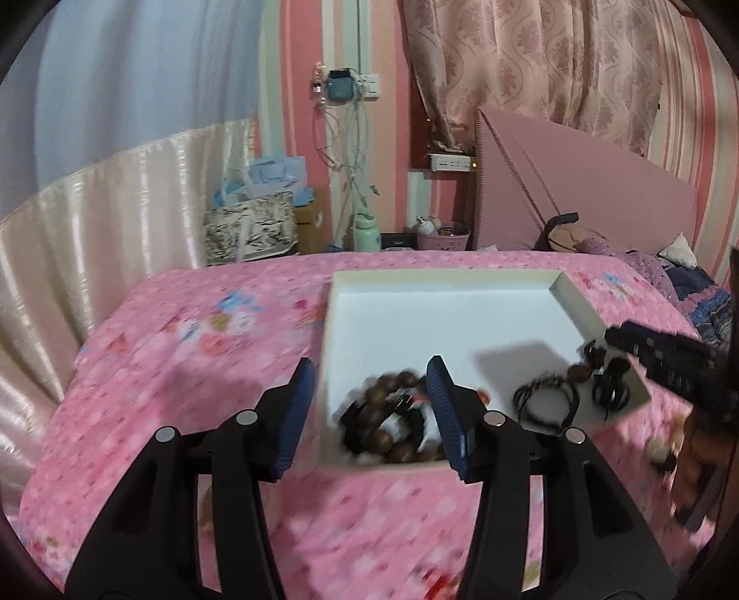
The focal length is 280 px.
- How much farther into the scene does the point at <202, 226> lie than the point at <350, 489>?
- around 12.9 inches
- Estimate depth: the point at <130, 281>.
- around 15.5 inches
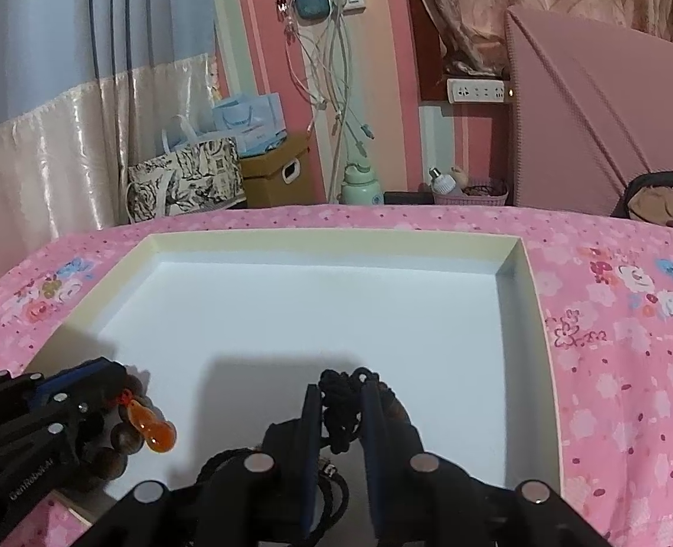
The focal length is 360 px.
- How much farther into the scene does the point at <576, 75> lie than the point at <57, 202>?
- around 4.0 inches
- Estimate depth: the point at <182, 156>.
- around 25.7 inches
